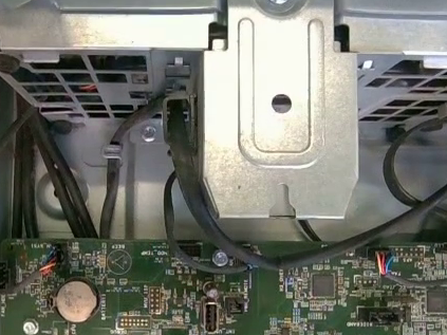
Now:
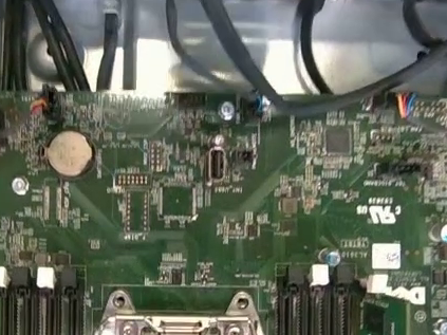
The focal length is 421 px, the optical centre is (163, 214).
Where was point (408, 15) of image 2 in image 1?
[388, 180]
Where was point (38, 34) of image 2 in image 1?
[45, 174]
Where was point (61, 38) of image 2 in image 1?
[67, 183]
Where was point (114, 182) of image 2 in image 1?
[117, 324]
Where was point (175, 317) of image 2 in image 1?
out of view
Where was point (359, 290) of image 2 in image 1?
out of view
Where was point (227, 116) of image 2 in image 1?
[221, 263]
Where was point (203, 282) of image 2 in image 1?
out of view
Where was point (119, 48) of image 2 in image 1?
[121, 187]
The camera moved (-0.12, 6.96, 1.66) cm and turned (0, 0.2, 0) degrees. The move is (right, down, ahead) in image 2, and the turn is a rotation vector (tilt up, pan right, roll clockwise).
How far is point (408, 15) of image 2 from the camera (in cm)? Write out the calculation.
In image 1: (388, 180)
Lens distortion: small
Corrected for the turn = (388, 180) rotated by (0, -0.2, 0) degrees = (386, 180)
Disparity in y = 180 - 15 = 165 px
Pixels from centre = 180 - 214 = -34 px
Depth = (focal length * move down - pixels from centre * move ahead) / disparity = (421 * 6.96 - (-34) * 1.66) / 165 = (2930.16 - (-56.44)) / 165 = 2986.6 / 165 = 18.1 cm
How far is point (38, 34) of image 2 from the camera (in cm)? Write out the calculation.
In image 1: (45, 174)
Lens distortion: small
Corrected for the turn = (45, 174) rotated by (0, -0.2, 0) degrees = (43, 174)
Disparity in y = 174 - 34 = 140 px
Pixels from centre = 174 - 214 = -40 px
Depth = (focal length * move down - pixels from centre * move ahead) / disparity = (421 * 6.96 - (-40) * 1.66) / 140 = (2930.16 - (-66.4)) / 140 = 2996.56 / 140 = 21.4 cm
